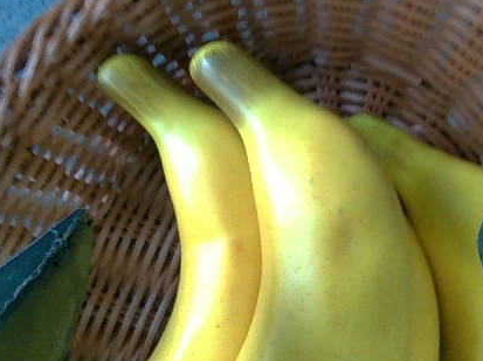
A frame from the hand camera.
Laterally, the banana basket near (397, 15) lies away from the gripper tips by 4.4 centimeters right.
The approach-axis offset between the TCP and the banana basket is 8.4 centimeters.
